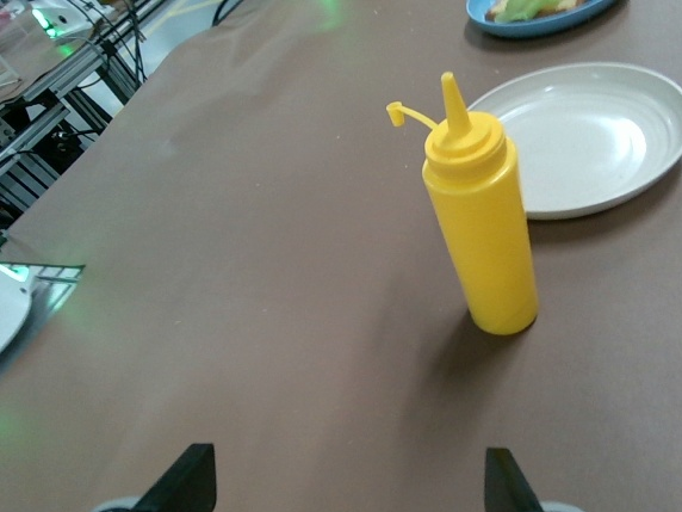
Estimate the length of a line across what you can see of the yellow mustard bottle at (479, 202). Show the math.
Actual span ≈ 4.4 cm
Edge pixels: (437, 220), (519, 187)
Span in the image = √((519 - 437)² + (220 - 187)²) = 88 px
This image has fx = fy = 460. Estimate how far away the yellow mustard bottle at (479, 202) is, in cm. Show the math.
Depth = focal length × actual span / span in the image = 460 × 4.4 / 88 = 23.0 cm
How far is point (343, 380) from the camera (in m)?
0.33
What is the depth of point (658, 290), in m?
0.30
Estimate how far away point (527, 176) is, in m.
0.39
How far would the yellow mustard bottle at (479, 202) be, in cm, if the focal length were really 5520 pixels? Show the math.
Depth = focal length × actual span / span in the image = 5520 × 4.4 / 88 = 276.0 cm
